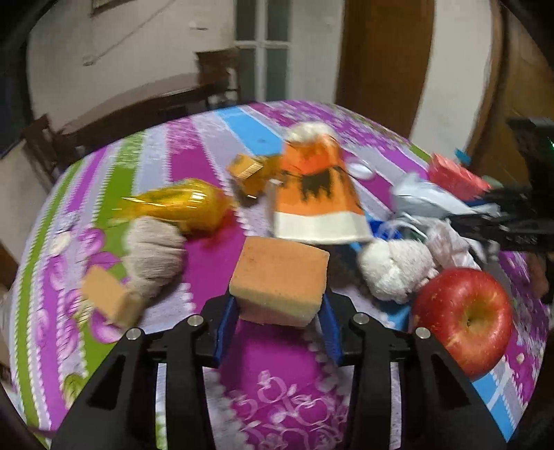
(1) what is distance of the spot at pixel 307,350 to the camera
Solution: about 11.6 cm
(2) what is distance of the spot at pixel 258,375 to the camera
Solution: about 10.5 cm
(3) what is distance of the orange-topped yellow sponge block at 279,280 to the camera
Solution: about 9.6 cm
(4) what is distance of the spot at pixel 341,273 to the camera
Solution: about 15.5 cm
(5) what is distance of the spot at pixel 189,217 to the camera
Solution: about 16.1 cm
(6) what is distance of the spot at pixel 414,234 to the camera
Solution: about 14.9 cm
